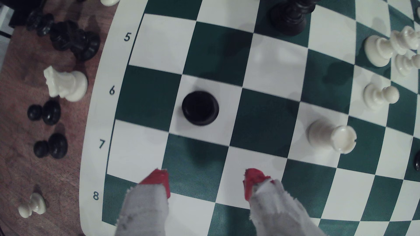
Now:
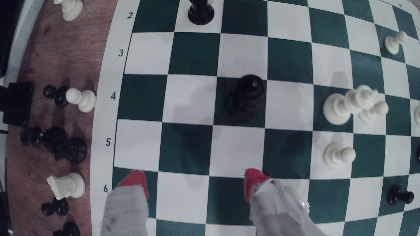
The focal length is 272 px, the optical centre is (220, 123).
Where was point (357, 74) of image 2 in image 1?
[396, 29]
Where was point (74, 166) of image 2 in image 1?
[79, 64]
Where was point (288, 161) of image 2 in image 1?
[328, 91]
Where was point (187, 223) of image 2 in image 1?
[205, 143]
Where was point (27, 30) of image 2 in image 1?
out of view
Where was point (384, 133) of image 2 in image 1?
[416, 93]
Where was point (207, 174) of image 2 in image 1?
[240, 85]
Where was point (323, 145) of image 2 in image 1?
[363, 85]
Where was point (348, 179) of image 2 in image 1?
[382, 129]
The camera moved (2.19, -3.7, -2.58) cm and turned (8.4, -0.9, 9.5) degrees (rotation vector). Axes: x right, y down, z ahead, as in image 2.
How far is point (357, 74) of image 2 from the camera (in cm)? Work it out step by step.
Match in image 1: (396, 29)
Lens distortion: too large to triangulate
Depth by eye ≈ 20.2 cm
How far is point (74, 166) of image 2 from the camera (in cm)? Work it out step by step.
Match in image 1: (79, 64)
Lens distortion: too large to triangulate
Depth by eye ≈ 19.3 cm
